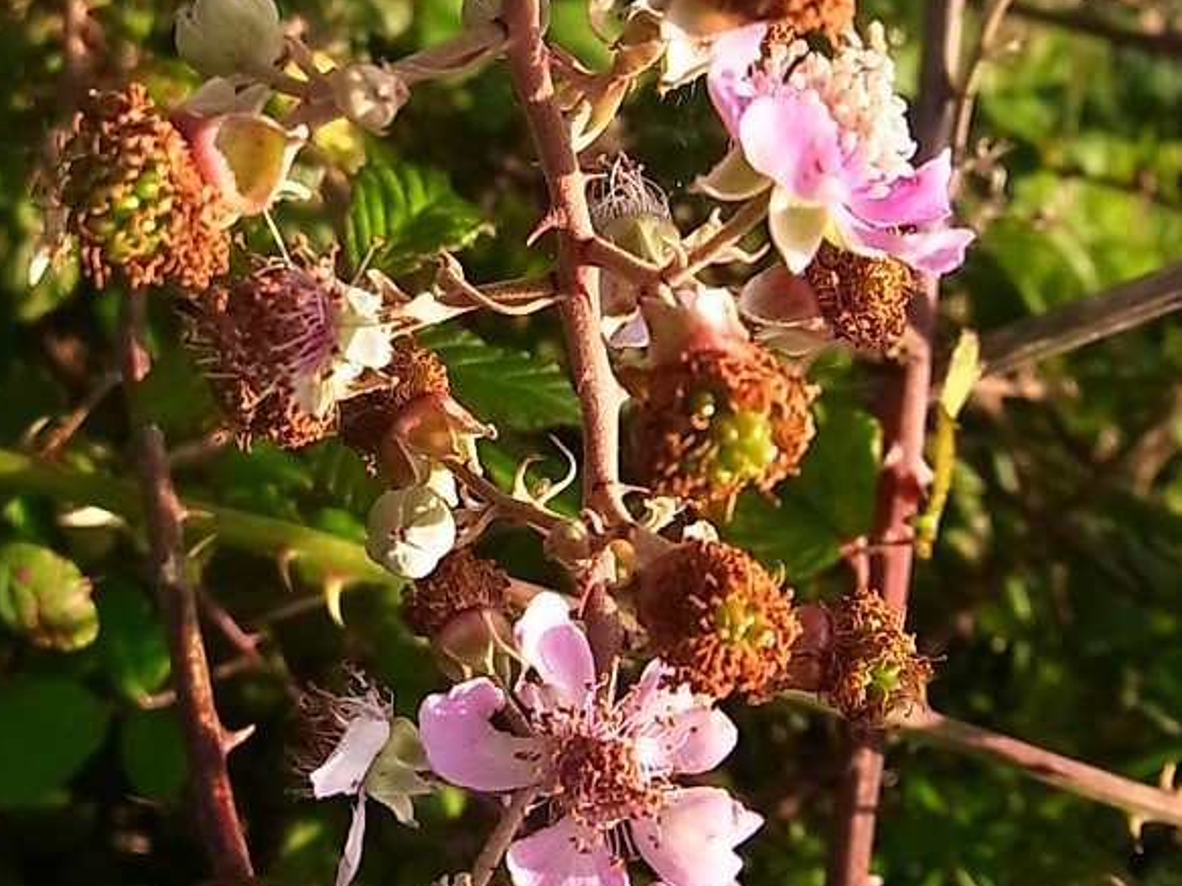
- how wide would u say the pink flower at (593, 769) is
(Unit: cm) Answer in a sentence.
- That'd be about 2.6 cm.
- Edge to edge, how wide is the unripe green blackberry at (138, 195) in cm? Answer in a sentence.
- It measures about 1.1 cm.
- Please, the length of the unripe green blackberry at (138, 195) in cm? Tell me briefly.
- around 1.6 cm
